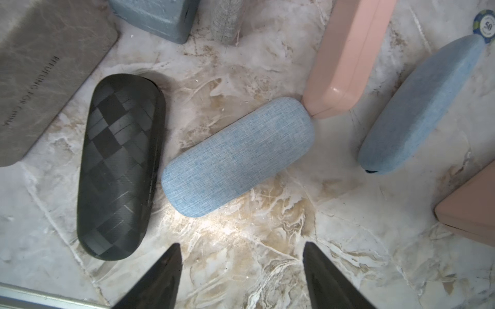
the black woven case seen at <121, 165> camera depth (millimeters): 149
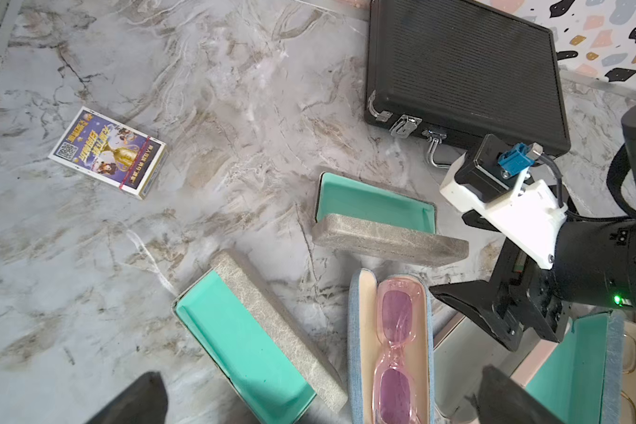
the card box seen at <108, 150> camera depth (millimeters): 322
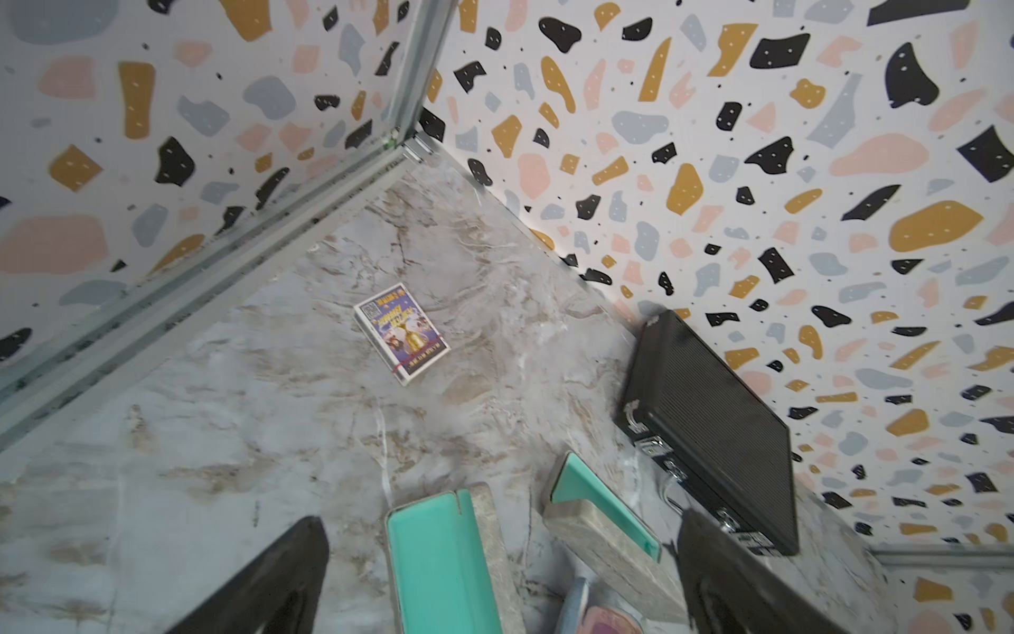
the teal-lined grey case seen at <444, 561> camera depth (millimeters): 312
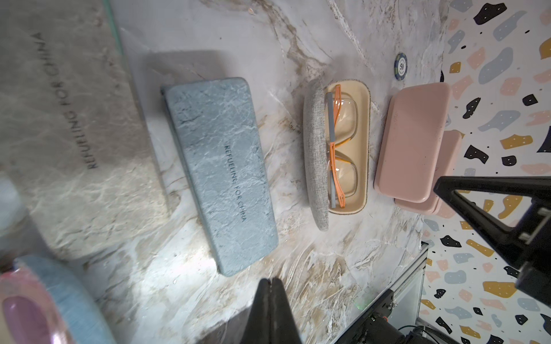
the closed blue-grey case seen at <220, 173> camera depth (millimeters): 154
